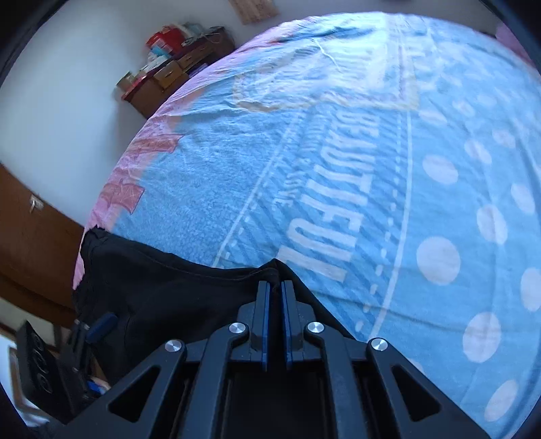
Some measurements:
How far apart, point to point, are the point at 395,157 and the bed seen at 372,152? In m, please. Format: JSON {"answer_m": 0.020}
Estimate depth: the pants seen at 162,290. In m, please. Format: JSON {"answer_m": 0.152}
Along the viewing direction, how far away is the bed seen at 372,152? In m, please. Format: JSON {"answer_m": 0.146}
